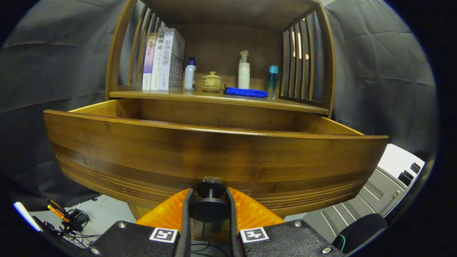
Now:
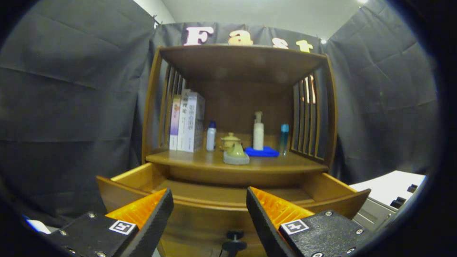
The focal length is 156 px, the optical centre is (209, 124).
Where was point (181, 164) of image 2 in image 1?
[152, 96]
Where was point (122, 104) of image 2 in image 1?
[100, 58]
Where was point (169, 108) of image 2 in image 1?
[143, 46]
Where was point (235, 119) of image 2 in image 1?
[218, 62]
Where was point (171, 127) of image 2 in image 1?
[144, 65]
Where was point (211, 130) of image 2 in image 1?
[190, 67]
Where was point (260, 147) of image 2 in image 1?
[245, 87]
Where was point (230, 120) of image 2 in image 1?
[212, 63]
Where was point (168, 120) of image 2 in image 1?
[142, 58]
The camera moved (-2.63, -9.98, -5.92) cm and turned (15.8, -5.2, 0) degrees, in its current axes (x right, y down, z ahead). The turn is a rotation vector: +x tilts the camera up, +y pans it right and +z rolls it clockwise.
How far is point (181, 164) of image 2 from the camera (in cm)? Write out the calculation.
Match in image 1: (152, 96)
Lens distortion: too large to triangulate
Estimated depth ≈ 40.0 cm
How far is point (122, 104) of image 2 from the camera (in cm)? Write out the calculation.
Match in image 1: (100, 58)
Lens distortion: too large to triangulate
Estimated depth ≈ 92.7 cm
